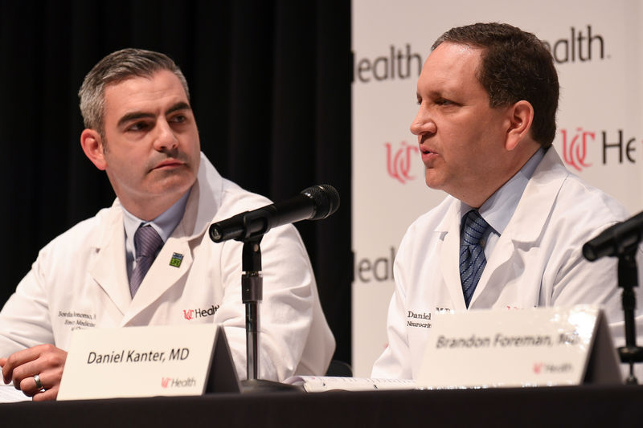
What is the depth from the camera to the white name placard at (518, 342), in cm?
446.0
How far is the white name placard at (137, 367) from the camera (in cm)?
455.8
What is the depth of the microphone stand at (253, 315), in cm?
468.6
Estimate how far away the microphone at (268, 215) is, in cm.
469.6
